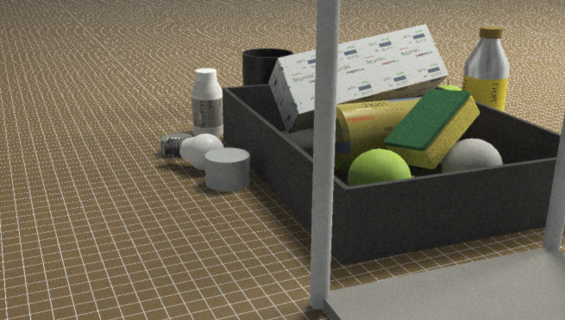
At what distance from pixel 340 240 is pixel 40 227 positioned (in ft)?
1.010

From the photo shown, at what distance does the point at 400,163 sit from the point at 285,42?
1.114m

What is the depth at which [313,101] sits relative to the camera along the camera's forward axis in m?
0.791

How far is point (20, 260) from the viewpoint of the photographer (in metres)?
0.594

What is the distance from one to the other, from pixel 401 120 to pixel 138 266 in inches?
14.25

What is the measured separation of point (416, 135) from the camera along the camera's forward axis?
71.6 cm

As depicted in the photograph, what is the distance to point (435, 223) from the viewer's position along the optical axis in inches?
23.98

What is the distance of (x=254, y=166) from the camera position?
80.8 cm

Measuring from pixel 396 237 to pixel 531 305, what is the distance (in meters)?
0.138

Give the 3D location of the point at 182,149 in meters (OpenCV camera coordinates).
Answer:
(-0.124, -0.013, 0.805)

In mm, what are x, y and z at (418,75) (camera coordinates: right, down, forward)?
(177, -110, 832)

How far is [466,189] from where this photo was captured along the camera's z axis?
23.98 inches

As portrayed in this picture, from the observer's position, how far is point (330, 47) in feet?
1.466

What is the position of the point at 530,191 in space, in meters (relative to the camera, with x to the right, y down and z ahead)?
(0.249, 0.031, 0.639)

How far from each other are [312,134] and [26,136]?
1.358 ft

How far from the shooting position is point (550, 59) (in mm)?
1529

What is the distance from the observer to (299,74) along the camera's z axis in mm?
799

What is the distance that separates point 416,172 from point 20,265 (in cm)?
46.5
